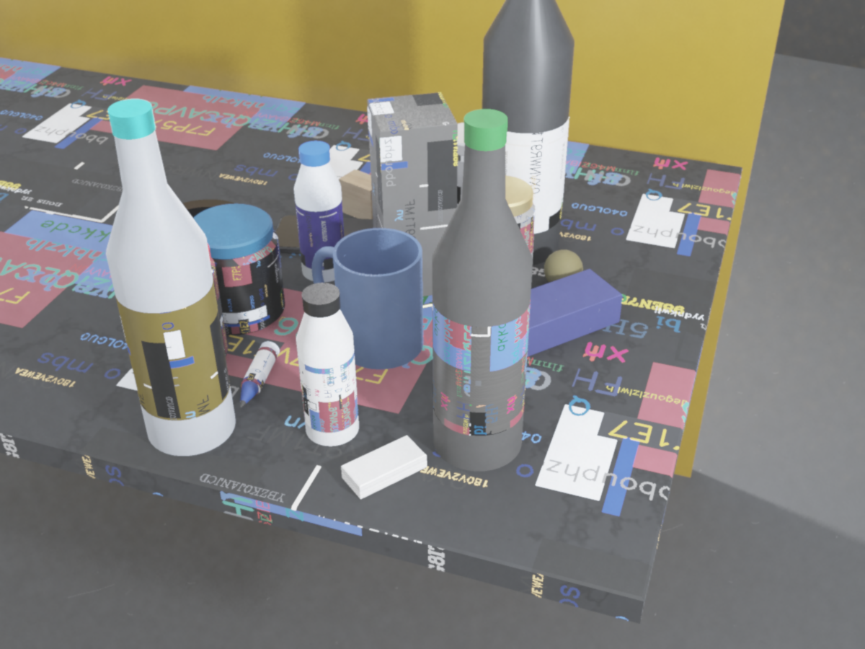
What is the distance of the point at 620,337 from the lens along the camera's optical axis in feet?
3.329

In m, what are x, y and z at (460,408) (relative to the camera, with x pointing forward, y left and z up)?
(0.833, -0.023, -0.067)

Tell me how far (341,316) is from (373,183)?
0.815 feet

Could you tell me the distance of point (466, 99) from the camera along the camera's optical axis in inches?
56.71

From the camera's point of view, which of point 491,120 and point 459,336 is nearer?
point 491,120

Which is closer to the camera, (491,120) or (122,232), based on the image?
(491,120)

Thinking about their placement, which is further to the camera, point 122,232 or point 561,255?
point 561,255

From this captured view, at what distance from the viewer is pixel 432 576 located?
1.541 metres

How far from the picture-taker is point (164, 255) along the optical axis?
2.546 feet

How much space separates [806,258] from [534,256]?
1.298 metres

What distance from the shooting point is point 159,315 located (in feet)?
2.623

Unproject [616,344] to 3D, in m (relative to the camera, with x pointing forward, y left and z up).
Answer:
(1.007, -0.177, -0.019)

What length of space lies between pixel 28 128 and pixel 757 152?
1814 mm

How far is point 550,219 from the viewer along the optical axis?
109.4cm

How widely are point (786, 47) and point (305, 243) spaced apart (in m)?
2.425

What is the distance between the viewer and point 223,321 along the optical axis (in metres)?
1.006

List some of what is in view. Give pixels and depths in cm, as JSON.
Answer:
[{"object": "ball", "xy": [562, 265], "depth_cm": 105.6}, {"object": "bottle", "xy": [166, 298], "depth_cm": 79.2}]

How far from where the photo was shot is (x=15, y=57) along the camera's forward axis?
65.43 inches
